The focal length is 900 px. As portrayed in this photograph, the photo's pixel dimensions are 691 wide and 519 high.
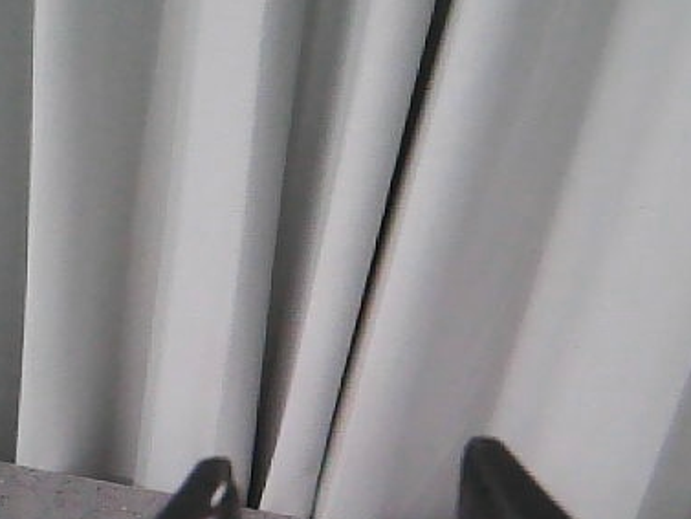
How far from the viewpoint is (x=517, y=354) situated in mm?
689

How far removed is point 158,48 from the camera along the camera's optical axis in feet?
2.050

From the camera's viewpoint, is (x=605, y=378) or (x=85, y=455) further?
(x=85, y=455)

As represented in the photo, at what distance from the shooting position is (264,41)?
56.8 cm

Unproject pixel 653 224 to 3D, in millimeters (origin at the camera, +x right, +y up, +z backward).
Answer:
(208, 23, -614)

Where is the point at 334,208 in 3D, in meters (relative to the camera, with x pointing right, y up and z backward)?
(-0.007, 0.035, -0.613)

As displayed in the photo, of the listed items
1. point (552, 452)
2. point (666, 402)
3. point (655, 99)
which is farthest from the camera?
point (552, 452)

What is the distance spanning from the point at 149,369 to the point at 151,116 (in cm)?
19.7

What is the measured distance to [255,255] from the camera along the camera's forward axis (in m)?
0.629

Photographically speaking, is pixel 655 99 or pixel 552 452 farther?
pixel 552 452

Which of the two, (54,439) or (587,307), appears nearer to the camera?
(587,307)

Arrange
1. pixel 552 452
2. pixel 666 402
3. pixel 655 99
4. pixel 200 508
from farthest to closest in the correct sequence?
pixel 552 452 → pixel 666 402 → pixel 655 99 → pixel 200 508

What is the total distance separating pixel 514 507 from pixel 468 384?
60.2 centimetres

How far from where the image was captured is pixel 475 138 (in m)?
0.593

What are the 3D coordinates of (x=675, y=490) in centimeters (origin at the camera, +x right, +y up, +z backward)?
(24.9, -17.4, -68.4)

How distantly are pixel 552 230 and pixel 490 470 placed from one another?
565mm

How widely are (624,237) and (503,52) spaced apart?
0.157 m

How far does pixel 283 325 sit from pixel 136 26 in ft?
0.767

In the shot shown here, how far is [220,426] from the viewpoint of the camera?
2.213ft

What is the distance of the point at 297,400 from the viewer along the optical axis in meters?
0.666

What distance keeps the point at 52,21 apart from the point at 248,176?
15.8 cm

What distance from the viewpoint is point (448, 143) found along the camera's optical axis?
1.937 ft

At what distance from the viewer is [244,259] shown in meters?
0.624
